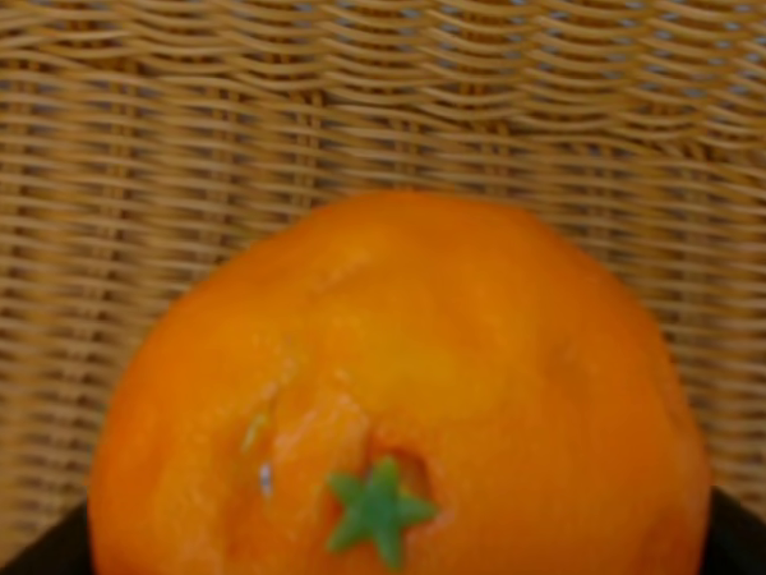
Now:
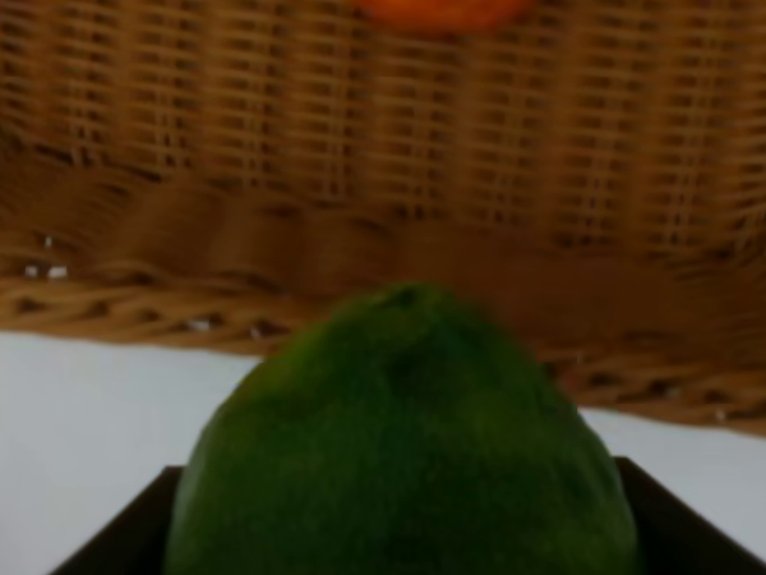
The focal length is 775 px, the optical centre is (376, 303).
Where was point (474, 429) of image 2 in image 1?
moved
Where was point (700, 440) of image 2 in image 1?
out of view
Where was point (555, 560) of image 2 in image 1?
moved
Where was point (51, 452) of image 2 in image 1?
out of view
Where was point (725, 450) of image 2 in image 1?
out of view
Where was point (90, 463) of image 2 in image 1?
out of view
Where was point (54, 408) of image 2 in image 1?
out of view
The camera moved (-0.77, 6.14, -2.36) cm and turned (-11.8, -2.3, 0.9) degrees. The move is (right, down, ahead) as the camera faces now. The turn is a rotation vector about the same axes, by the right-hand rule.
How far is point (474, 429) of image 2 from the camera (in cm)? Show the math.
Match in image 1: it moved, so can't triangulate
Depth: about 9.6 cm
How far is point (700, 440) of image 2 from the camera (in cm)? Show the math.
Match in image 1: out of view, so can't triangulate
Depth: about 26.0 cm
